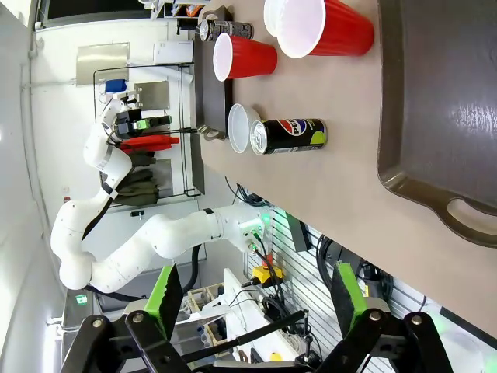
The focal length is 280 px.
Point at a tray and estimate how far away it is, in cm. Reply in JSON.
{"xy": [437, 151], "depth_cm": 27.0}
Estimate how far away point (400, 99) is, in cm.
29.9
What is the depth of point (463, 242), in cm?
25.2
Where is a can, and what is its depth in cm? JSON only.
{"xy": [273, 136], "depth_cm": 39.6}
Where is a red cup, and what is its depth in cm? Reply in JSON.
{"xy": [241, 57], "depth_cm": 47.4}
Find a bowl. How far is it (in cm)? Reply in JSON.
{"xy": [242, 116], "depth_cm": 61.3}
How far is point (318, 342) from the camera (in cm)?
78.4
